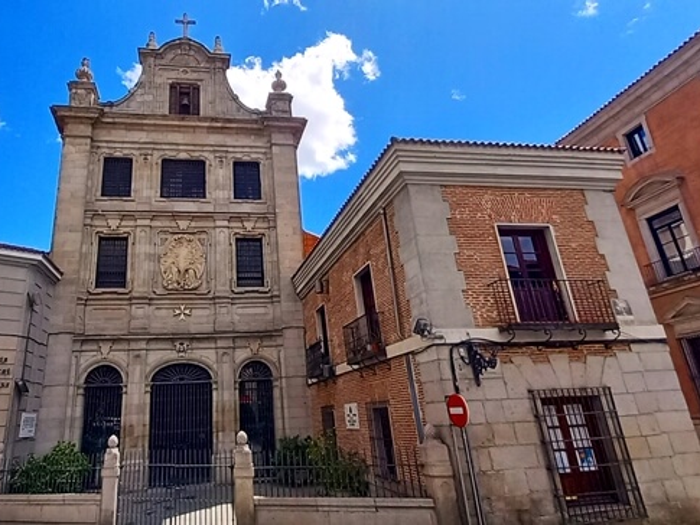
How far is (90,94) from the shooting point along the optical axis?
53.2ft

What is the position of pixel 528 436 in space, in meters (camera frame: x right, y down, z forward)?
(2.90, 2.94, 8.30)

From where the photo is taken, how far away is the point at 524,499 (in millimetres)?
7859

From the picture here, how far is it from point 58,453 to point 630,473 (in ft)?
39.2

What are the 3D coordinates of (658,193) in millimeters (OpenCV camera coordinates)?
(9367, -2165, 16224)

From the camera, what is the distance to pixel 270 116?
18321mm

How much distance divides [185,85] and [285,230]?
26.2 feet

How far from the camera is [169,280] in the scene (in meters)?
15.1

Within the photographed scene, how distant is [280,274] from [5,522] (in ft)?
35.3

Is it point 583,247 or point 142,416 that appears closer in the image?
point 583,247

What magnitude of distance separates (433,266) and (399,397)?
2.74m

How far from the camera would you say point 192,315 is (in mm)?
14978

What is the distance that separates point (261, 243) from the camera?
16935 mm

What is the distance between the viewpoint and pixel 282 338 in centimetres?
1562

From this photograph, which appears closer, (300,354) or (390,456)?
(390,456)

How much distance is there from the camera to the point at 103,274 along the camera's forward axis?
47.9 feet

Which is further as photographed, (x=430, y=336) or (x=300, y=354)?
(x=300, y=354)

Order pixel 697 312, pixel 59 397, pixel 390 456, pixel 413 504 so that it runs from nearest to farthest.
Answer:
pixel 413 504 → pixel 390 456 → pixel 59 397 → pixel 697 312

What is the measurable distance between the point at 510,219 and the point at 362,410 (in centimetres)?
535

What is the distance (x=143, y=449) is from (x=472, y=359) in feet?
34.6

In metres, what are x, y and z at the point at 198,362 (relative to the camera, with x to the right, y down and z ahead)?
(-5.24, 3.43, 14.49)

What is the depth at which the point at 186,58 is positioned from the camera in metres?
18.6

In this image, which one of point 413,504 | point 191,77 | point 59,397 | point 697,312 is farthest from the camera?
point 191,77
